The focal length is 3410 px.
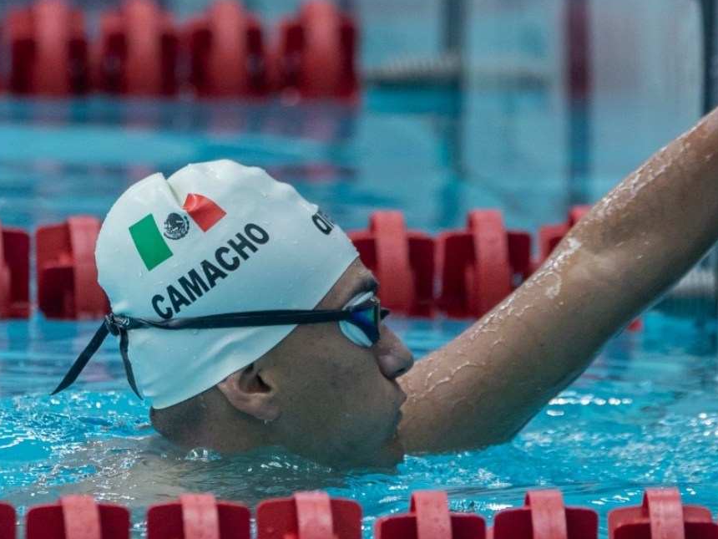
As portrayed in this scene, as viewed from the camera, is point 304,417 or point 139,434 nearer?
point 304,417

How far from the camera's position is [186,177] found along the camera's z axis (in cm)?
497

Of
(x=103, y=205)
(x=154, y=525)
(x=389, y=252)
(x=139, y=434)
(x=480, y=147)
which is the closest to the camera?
(x=154, y=525)

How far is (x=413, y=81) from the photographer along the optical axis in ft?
56.6

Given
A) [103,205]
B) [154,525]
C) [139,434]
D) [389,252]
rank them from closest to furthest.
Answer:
[154,525]
[139,434]
[389,252]
[103,205]

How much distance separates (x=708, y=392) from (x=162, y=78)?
28.8 ft

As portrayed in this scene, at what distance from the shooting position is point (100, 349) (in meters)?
7.68

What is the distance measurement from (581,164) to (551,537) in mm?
7465

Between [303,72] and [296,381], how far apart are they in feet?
36.4

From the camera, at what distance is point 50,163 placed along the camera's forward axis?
41.3ft

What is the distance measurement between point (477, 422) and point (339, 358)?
1.98ft

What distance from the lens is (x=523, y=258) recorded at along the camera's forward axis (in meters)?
8.58

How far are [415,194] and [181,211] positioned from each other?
711 centimetres

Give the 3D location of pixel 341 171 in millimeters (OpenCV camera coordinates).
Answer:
(-66, -360, 12540)

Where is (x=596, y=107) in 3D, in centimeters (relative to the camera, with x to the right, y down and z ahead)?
(80, -54, 1142)

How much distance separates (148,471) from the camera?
5.10 meters

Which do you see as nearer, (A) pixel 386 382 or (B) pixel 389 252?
(A) pixel 386 382

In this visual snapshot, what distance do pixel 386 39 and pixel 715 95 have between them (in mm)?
9951

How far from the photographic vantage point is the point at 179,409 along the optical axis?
4.97m

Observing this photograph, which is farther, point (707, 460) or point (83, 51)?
point (83, 51)

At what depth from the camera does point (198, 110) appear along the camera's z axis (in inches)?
590

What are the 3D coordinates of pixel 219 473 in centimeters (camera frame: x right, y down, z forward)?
(-20, 30, 496)

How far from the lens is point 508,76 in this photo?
1365 cm
